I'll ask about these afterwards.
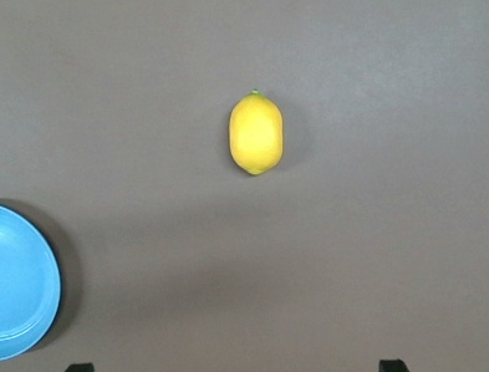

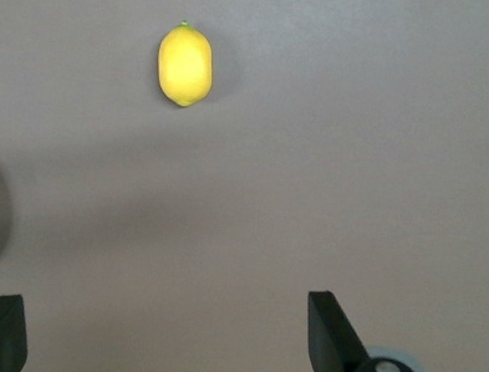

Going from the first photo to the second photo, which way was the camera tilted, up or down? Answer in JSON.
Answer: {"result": "down"}
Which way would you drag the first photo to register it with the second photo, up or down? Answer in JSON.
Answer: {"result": "up"}
